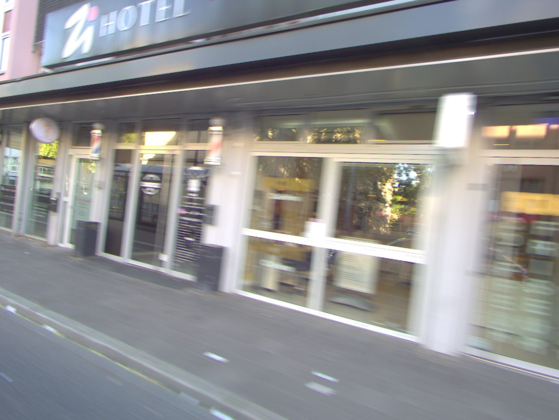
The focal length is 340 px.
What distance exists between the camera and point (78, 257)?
707 centimetres

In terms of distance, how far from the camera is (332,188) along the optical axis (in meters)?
5.01

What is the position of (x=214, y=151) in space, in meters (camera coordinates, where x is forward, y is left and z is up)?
(5.68, 1.08, 0.92)

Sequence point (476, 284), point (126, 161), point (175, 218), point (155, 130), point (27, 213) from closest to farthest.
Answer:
point (476, 284)
point (175, 218)
point (126, 161)
point (155, 130)
point (27, 213)

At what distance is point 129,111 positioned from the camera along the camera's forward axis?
663 cm

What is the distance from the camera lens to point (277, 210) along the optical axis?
1192cm

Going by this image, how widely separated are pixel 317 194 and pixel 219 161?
325cm

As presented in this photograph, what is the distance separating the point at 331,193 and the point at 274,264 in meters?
1.83

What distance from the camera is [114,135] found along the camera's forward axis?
7425mm

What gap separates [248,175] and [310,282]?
10.9 ft

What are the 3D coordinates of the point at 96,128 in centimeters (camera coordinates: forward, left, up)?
(724, 390, 167)

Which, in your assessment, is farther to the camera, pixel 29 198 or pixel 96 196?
pixel 29 198

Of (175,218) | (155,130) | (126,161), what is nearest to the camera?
(175,218)

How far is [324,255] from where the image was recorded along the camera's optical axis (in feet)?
16.4

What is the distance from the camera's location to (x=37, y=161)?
914 centimetres

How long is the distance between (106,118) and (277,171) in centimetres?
399

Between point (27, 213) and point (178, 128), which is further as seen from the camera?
point (27, 213)

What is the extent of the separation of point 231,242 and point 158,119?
2996 mm

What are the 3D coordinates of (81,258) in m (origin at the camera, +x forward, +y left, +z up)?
(7.03, 4.16, -0.97)

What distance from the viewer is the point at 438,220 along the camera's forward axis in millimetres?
4324

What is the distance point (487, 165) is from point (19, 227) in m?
10.6

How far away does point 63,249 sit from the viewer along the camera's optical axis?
7931 millimetres

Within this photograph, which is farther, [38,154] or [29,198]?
[38,154]
